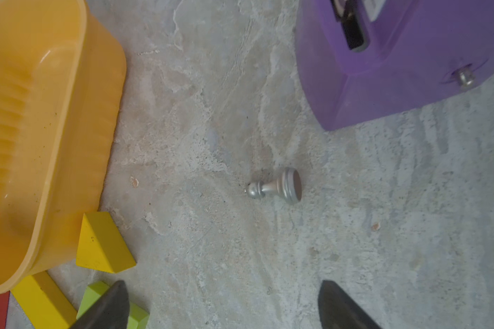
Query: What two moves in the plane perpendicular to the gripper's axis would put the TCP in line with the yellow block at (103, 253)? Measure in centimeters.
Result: Left by 10.0 cm and down by 6.6 cm.
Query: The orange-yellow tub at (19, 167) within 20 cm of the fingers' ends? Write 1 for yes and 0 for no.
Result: 0
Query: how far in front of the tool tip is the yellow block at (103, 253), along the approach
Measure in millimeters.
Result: 77 mm.
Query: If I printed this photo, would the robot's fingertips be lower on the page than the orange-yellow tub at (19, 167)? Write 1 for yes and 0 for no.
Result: 1.
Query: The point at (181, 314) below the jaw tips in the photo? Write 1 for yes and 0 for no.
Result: 1.
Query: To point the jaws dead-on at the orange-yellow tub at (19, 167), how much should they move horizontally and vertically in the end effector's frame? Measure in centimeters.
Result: Left by 24.8 cm and down by 5.1 cm.
